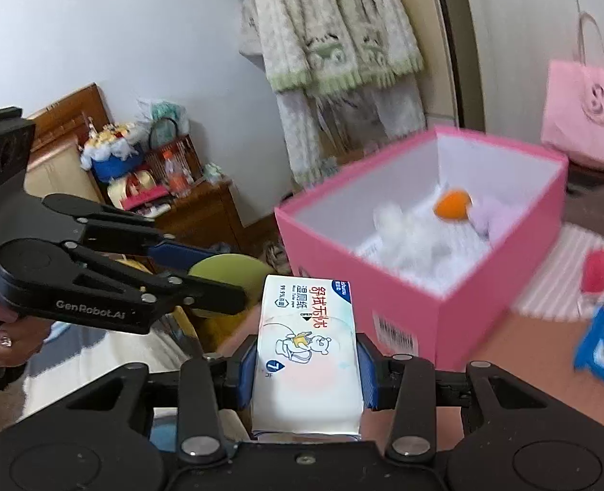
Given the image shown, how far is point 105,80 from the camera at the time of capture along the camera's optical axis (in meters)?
1.19

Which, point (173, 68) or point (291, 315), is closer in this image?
point (291, 315)

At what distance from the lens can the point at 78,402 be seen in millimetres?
66

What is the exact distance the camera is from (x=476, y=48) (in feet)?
3.35

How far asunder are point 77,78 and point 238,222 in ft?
3.03

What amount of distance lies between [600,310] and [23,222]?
1.484ft

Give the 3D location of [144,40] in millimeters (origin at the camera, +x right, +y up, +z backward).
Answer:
(-654, 865, -1210)

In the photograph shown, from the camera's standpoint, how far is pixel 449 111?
1210mm

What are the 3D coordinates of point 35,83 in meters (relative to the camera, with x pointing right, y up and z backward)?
(-1.069, 0.668, -1.025)

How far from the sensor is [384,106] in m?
1.28

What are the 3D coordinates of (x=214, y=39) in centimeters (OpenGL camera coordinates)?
(-38.9, 92.2, -136.5)

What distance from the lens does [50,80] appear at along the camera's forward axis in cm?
106.0

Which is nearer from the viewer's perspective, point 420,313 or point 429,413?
point 429,413

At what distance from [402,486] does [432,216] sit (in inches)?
18.23

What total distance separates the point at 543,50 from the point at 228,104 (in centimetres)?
129.5

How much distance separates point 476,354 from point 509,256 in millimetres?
92

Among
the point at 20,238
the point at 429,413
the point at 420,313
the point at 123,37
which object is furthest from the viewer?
the point at 123,37

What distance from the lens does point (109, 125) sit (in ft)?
4.03

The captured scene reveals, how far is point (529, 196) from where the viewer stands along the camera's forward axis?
1.262 feet

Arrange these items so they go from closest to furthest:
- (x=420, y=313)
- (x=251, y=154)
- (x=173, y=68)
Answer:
(x=420, y=313)
(x=173, y=68)
(x=251, y=154)

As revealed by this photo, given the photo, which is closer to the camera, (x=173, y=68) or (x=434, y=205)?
(x=434, y=205)

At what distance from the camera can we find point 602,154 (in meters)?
0.63

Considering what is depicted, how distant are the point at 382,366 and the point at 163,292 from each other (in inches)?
4.23
